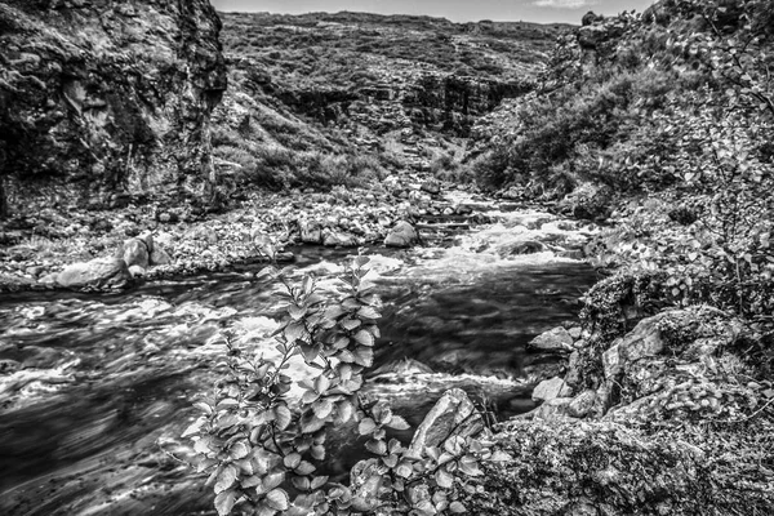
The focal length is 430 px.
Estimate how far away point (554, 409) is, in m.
3.762
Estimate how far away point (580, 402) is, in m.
3.508
